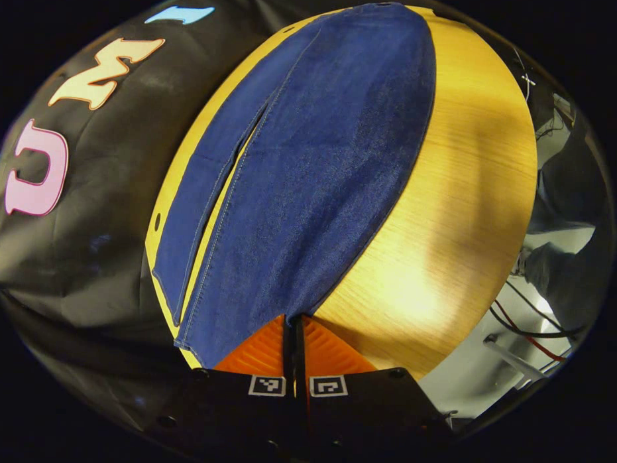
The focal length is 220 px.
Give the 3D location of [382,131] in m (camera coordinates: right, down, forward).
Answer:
(0.055, -0.083, 0.133)

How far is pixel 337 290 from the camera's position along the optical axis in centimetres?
14.0

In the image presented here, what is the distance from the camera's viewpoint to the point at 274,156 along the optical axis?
8.11 inches

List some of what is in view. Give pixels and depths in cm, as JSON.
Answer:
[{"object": "yellow wooden table", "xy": [458, 209], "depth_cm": 10.0}, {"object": "dark blue denim jeans", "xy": [299, 170], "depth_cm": 17.9}]

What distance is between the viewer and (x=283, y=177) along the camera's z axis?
19.0cm

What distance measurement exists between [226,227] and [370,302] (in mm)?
183

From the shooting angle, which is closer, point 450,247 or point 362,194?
point 450,247

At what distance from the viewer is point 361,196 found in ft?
0.455

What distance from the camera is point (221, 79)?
0.519 meters

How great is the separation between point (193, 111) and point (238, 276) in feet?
2.185

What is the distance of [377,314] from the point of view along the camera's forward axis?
120 mm

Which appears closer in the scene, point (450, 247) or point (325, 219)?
point (450, 247)

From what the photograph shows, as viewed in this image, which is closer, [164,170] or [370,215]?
[370,215]

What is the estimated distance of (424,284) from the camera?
10.7cm

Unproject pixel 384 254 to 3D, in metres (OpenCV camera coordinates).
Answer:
(0.048, 0.016, 0.126)

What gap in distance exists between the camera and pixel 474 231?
0.093m

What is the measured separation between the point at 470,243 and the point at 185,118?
0.768 metres

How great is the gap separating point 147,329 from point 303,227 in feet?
2.973
